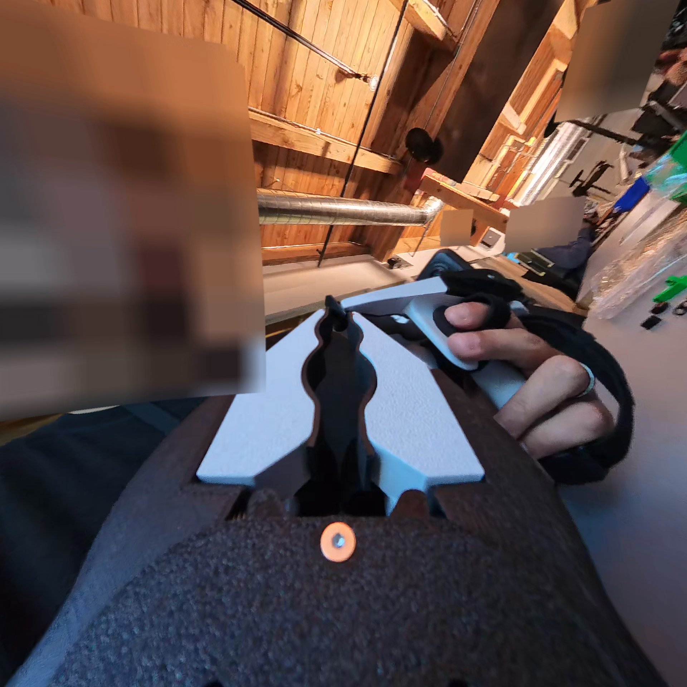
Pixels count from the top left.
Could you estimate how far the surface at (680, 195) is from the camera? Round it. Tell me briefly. Close to 41 centimetres.
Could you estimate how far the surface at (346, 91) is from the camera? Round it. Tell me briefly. Close to 287 centimetres.
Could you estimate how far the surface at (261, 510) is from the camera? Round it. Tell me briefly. Close to 6 centimetres.
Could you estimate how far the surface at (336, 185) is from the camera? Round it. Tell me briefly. Close to 361 centimetres.
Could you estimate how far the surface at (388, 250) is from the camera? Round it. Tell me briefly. Close to 448 centimetres.
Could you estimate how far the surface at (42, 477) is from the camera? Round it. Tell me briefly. Close to 25 centimetres.
